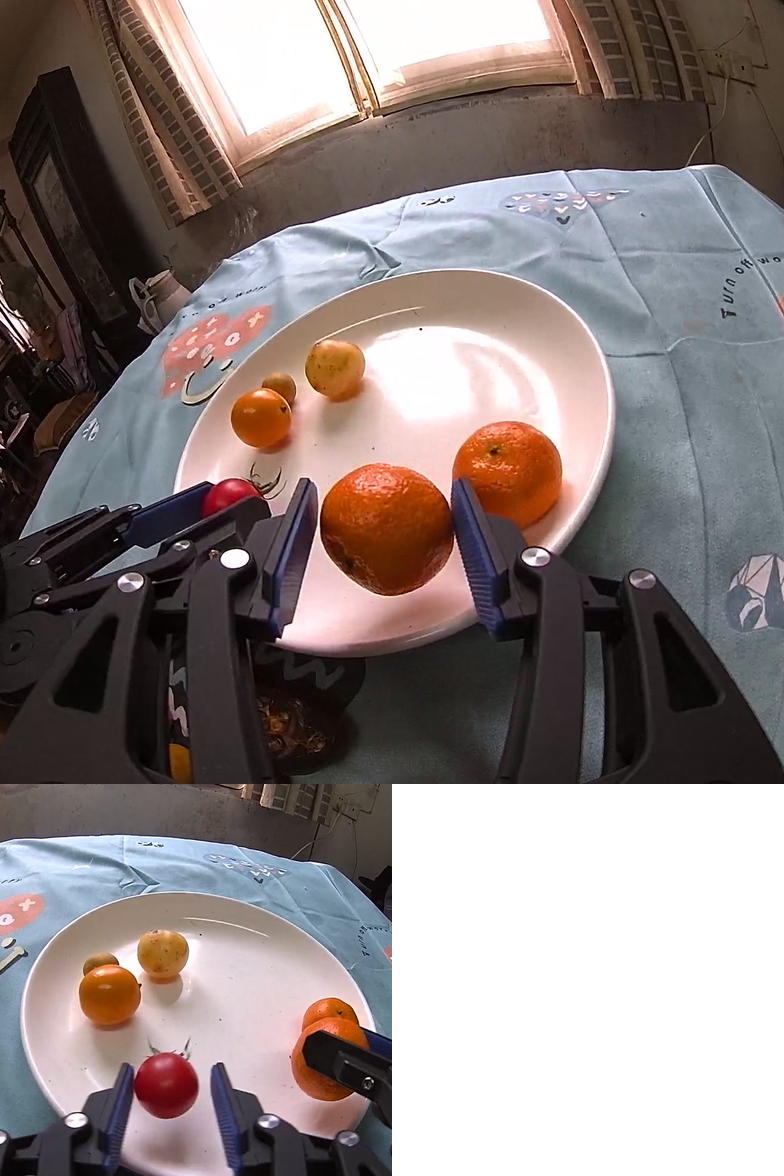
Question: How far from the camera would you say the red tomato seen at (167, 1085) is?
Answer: 0.106 m.

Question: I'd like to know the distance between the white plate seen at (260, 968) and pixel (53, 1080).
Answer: 0.191 m.

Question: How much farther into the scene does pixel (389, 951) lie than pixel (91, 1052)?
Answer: 0.183 m.

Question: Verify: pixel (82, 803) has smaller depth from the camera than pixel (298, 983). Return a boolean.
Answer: False

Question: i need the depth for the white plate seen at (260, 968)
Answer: 0.242 m.

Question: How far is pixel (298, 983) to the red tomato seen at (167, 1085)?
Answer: 0.172 m.

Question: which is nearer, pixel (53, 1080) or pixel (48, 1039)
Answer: Pixel (53, 1080).

